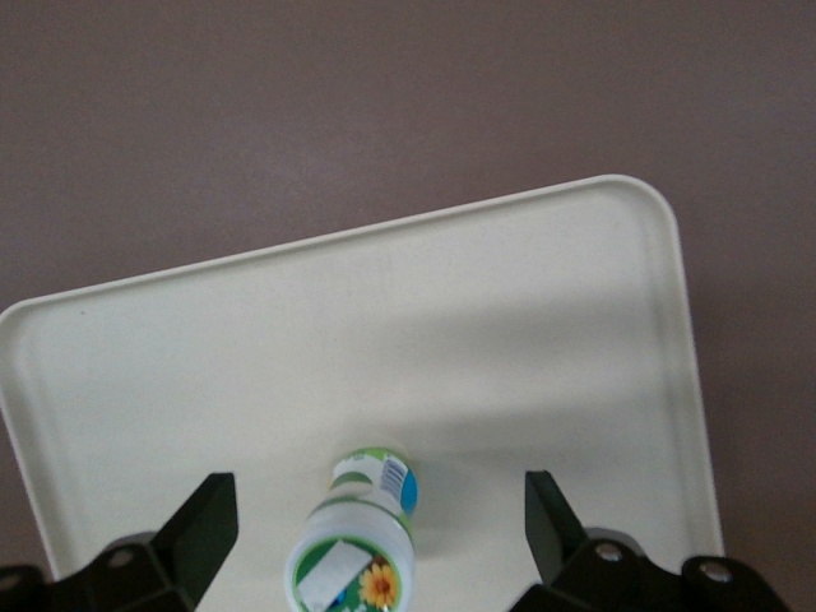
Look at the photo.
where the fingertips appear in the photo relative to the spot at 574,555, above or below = above
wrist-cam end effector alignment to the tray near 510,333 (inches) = right by 2.5, then up by 0.9
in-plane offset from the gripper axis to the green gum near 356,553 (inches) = left by 0.6, then down by 2.1
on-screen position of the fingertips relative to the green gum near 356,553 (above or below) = above
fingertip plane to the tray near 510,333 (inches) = 4.8
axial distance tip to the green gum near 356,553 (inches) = 1.6
